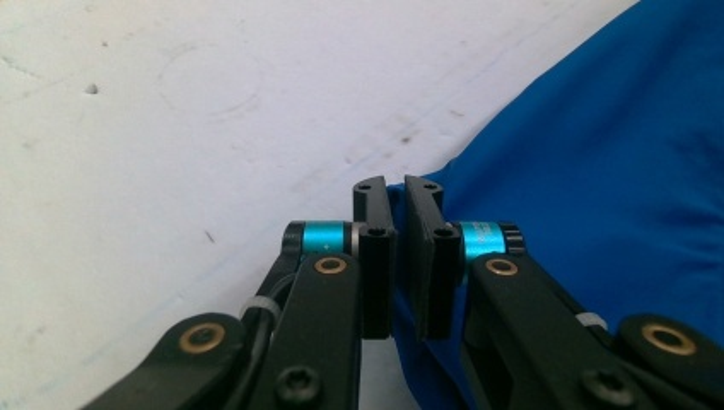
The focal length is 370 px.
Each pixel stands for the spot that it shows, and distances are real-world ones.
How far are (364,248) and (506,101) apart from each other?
0.145 metres

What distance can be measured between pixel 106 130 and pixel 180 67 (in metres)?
0.048

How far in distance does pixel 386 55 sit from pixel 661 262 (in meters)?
0.156

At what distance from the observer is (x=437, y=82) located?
0.195m

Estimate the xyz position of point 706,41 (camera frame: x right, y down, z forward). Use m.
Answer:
(0.187, -0.089, 0.201)

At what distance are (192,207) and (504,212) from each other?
0.409 ft

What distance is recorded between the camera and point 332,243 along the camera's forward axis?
0.086 metres

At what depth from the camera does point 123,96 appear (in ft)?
0.574

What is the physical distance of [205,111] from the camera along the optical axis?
6.83 inches

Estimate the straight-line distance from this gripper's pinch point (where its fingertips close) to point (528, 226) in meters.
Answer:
0.063

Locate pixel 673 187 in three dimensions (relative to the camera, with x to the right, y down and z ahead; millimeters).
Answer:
(136, -8, 161)

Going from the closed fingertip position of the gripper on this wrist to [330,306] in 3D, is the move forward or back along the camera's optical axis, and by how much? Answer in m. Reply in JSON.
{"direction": "back", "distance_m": 0.050}

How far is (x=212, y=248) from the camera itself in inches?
5.56

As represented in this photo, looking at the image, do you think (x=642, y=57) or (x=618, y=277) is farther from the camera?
(x=642, y=57)

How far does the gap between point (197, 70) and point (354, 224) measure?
0.145 metres

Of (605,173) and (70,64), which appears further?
(70,64)

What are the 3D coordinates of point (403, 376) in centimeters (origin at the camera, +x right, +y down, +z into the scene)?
(1.3, 5.2, 11.2)

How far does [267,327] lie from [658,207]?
0.168 metres

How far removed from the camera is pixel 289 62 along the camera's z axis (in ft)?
0.637

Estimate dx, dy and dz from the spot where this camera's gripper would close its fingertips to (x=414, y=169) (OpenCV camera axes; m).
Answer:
(0.013, -0.018, 0.054)

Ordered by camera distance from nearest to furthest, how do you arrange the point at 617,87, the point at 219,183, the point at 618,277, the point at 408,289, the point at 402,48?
the point at 408,289 < the point at 618,277 < the point at 219,183 < the point at 617,87 < the point at 402,48

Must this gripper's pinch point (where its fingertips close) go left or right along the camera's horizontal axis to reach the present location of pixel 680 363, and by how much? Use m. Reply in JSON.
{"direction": "right", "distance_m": 0.034}

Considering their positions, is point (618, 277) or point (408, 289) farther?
point (618, 277)

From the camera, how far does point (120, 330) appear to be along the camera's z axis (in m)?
0.125

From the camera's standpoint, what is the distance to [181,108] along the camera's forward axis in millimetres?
174

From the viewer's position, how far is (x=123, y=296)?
0.130 metres

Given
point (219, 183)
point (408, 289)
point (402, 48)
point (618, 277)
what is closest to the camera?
point (408, 289)
